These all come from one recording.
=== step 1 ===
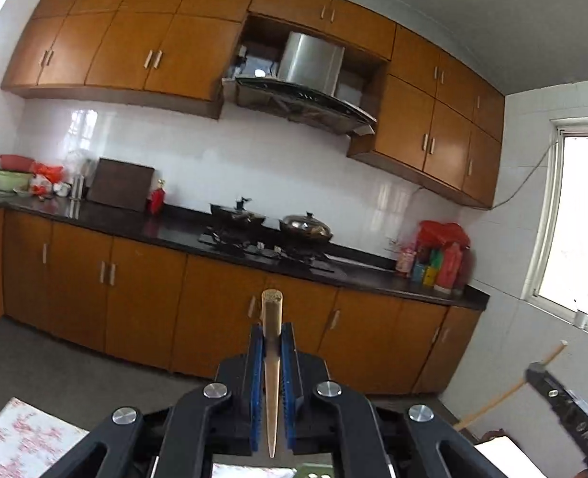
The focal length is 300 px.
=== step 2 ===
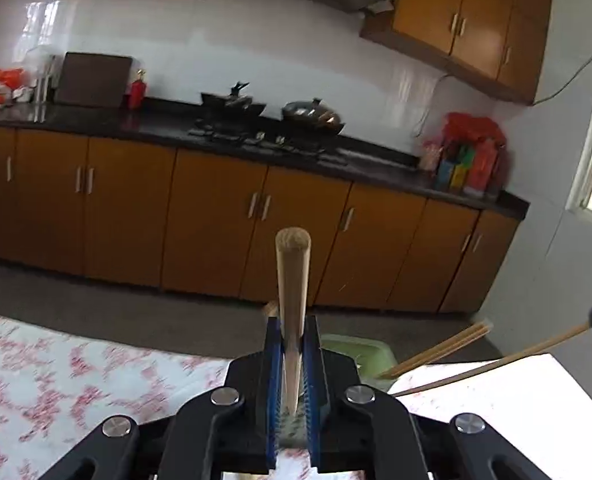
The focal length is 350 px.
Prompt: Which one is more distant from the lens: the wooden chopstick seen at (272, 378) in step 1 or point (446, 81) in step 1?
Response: Point (446, 81) in step 1.

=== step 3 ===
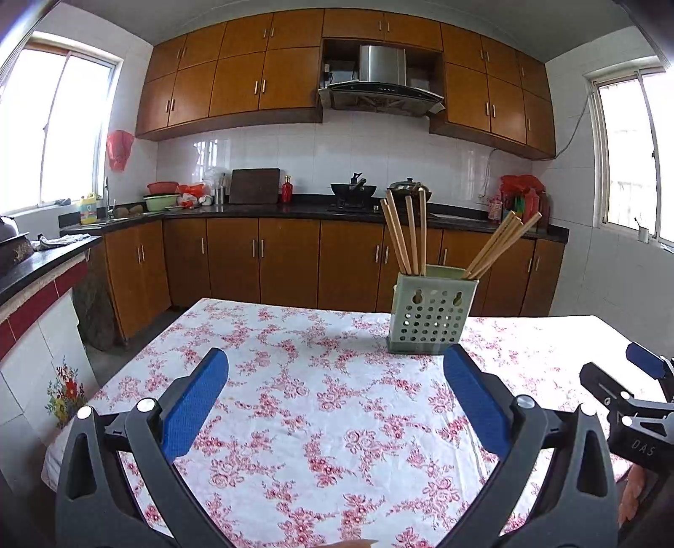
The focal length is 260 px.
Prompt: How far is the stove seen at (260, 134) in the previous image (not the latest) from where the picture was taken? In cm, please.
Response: 154 cm.

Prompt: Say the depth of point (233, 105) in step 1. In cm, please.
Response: 174 cm.

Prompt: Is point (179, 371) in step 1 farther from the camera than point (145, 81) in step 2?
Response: No.

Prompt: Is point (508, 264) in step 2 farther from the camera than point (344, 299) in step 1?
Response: Yes.

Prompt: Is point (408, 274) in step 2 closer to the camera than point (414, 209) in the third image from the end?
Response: Yes.

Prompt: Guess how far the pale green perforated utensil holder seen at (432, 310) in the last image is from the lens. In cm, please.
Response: 39 cm.

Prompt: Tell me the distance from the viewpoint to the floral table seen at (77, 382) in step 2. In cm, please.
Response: 36 cm.

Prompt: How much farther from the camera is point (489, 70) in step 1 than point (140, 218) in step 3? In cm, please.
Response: 41 cm.

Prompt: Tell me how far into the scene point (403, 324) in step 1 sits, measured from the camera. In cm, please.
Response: 158 cm.

